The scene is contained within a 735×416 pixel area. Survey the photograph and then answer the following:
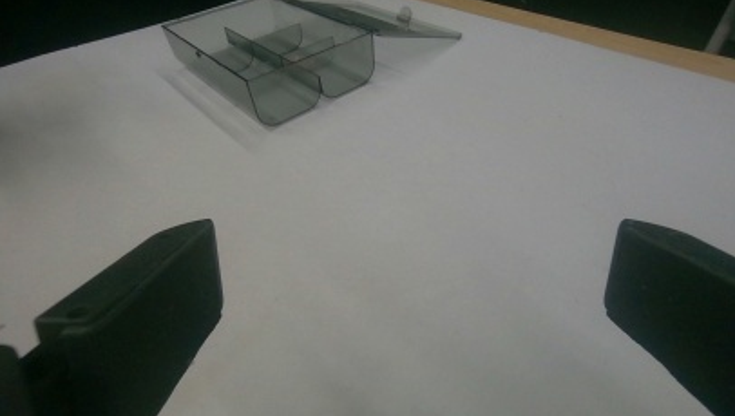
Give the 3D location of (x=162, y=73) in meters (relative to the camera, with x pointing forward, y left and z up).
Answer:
(0.419, 0.220, 0.145)

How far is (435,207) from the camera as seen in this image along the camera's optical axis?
0.801 ft

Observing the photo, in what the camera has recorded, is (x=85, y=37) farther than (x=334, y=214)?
Yes

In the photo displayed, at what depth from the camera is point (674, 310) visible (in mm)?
75

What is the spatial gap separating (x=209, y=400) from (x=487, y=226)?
6.57 inches

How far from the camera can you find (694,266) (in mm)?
71

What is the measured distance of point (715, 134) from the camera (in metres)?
0.277

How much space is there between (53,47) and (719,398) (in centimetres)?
68.0

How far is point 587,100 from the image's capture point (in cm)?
32.1

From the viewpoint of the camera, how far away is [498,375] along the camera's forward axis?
168mm

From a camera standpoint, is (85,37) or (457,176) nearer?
(457,176)

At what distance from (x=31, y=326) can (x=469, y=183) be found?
25.7 centimetres

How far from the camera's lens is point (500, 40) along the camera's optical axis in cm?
41.5

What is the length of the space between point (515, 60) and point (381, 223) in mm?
250

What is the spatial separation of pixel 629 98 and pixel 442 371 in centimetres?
28.3

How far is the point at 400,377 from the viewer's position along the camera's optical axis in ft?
0.559

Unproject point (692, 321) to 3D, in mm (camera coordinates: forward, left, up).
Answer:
(72, -60, -21)

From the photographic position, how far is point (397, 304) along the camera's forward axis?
0.197 m

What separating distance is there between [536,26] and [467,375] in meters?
0.446

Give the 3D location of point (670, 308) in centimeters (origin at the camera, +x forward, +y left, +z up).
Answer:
(7.6, -5.9, -2.0)

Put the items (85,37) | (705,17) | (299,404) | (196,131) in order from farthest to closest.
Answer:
(705,17), (85,37), (196,131), (299,404)

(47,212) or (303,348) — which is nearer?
(303,348)

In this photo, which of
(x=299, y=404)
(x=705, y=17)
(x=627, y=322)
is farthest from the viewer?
(x=705, y=17)
